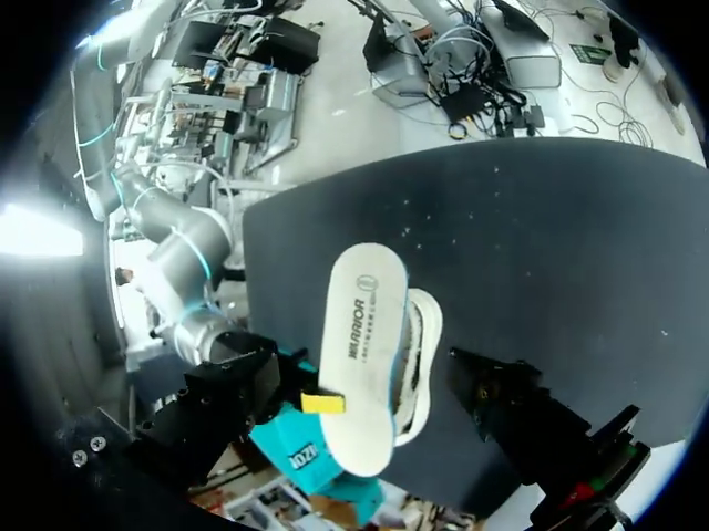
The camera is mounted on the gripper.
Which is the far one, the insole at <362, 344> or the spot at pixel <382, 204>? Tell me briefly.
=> The spot at pixel <382, 204>, by depth.
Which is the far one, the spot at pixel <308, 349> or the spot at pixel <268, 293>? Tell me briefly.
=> The spot at pixel <268, 293>, by depth.
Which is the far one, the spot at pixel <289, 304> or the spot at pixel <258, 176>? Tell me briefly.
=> The spot at pixel <258, 176>, by depth.
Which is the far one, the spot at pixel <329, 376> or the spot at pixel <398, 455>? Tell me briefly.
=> The spot at pixel <398, 455>, by depth.
